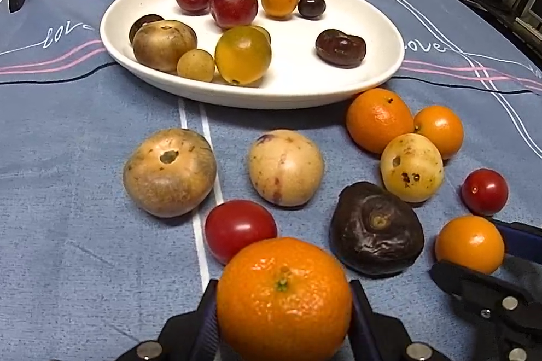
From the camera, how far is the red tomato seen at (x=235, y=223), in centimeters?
13.5
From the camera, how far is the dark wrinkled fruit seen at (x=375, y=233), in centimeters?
14.7
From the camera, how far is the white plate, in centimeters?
23.7
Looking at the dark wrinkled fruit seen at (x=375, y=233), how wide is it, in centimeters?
4.5
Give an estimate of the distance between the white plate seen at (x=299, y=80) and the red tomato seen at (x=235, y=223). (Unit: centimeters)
14.4
